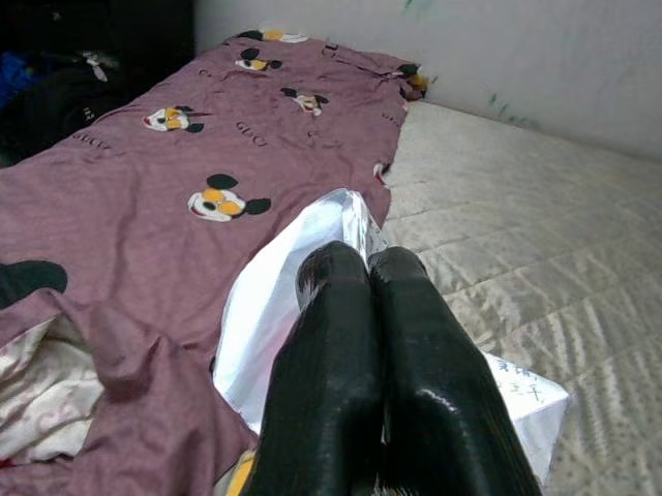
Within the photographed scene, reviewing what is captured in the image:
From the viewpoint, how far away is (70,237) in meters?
0.591

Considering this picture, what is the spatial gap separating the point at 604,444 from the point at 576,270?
34.3 centimetres

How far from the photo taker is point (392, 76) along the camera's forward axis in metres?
1.220

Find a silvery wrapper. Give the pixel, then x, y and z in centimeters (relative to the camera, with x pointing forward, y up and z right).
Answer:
(284, 311), at (11.4, -1.8, -1.2)

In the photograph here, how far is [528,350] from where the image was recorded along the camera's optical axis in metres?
0.592

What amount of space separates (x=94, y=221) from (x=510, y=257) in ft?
2.242

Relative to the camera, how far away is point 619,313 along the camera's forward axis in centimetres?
68.4

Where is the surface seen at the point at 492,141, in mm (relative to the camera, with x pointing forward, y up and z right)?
(1141, 283, 444)

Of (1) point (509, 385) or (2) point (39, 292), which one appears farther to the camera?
(2) point (39, 292)

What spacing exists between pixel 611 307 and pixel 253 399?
0.763 m

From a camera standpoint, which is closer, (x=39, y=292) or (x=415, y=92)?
(x=39, y=292)

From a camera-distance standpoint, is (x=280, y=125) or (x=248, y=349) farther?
(x=280, y=125)

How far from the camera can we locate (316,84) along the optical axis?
1133mm

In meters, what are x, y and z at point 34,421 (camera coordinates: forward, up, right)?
(0.381, -0.158, -0.264)

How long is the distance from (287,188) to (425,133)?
50.6 cm

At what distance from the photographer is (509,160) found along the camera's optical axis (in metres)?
1.064

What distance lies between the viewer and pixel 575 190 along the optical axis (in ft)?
3.272

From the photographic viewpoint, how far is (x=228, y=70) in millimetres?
1109
